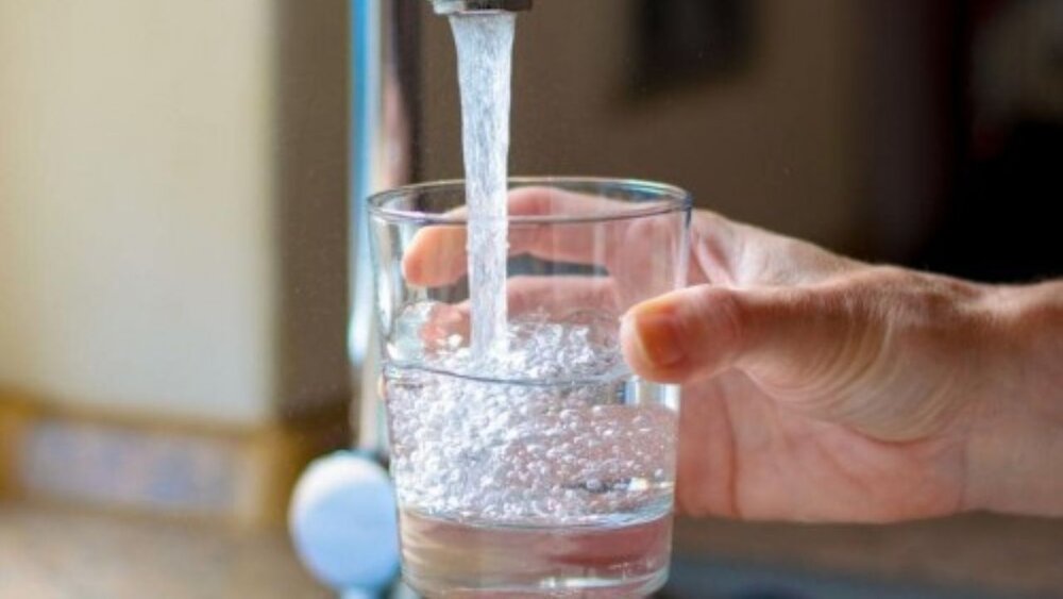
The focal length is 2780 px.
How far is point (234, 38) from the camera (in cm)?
82.5
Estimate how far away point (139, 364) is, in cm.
84.4
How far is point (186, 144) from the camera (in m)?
0.833
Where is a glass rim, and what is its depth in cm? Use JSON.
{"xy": [421, 217], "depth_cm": 71.7}
